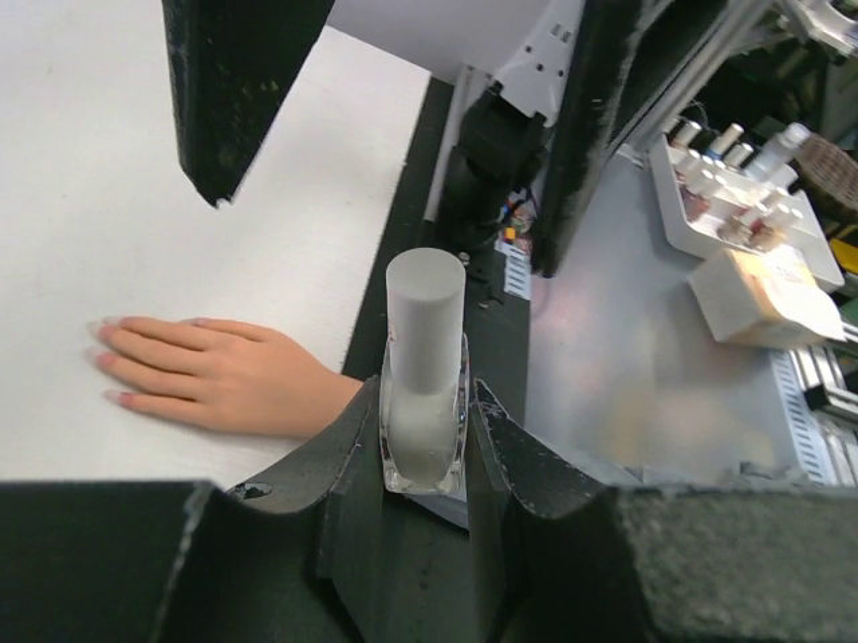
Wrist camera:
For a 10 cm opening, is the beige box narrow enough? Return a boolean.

False

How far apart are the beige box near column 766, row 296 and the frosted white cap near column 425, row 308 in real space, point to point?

About 60.0 cm.

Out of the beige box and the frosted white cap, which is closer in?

The frosted white cap.

